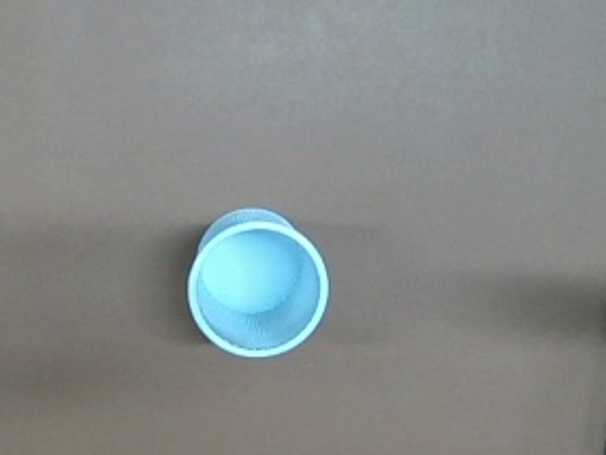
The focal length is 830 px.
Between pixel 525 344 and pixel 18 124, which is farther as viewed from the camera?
pixel 525 344

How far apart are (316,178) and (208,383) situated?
178 mm

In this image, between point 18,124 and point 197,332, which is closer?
point 18,124

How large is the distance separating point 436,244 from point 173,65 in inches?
9.34

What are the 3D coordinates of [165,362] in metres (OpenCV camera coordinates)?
(-0.107, 0.105, 0.633)

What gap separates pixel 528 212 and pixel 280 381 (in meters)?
0.225

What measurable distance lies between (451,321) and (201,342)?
0.634ft

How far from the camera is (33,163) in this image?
59.8 cm

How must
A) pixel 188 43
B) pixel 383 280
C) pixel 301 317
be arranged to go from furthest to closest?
pixel 383 280, pixel 188 43, pixel 301 317

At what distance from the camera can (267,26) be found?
0.610 metres

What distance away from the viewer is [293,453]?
658 millimetres

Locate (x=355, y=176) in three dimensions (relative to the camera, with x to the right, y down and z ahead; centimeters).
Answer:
(3.7, -3.7, 63.4)

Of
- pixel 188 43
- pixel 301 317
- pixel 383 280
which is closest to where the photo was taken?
pixel 301 317

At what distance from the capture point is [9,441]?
623mm

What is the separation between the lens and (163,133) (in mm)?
609

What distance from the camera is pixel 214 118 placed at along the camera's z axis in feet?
2.013

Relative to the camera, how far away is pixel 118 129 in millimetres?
604

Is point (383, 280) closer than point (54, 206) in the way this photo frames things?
No

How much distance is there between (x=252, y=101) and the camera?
0.616 metres

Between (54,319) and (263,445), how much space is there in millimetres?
194

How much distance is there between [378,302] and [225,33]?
231mm

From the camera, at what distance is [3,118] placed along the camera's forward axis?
1.939 feet

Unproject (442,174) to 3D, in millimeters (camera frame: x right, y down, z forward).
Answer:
(101, -38, 643)
